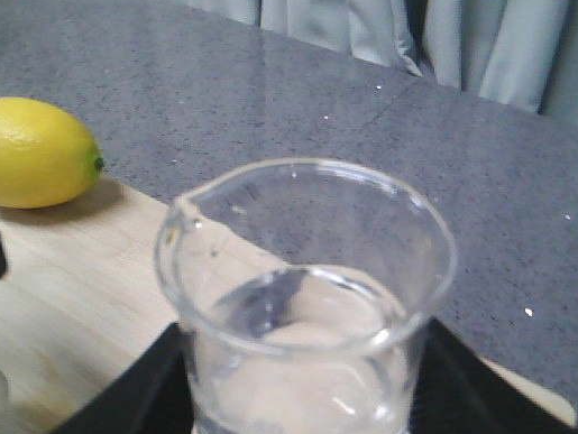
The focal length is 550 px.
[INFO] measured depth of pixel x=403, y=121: 0.49 m
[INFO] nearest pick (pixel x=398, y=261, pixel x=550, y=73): Pixel x=398, y=261
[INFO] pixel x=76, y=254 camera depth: 0.31 m
